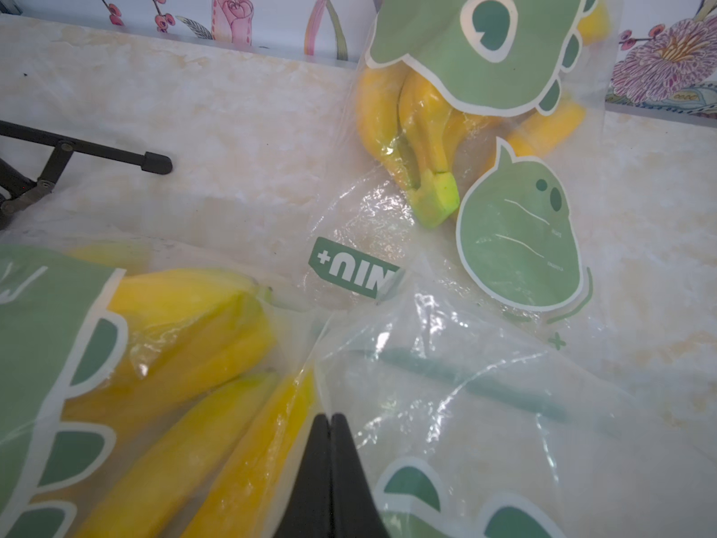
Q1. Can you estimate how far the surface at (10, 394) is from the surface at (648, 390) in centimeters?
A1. 34.2 cm

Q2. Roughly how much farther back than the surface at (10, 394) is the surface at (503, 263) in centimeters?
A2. 14.8 cm

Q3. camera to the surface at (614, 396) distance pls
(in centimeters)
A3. 22.6 cm

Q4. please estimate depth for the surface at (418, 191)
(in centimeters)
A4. 23.7 cm

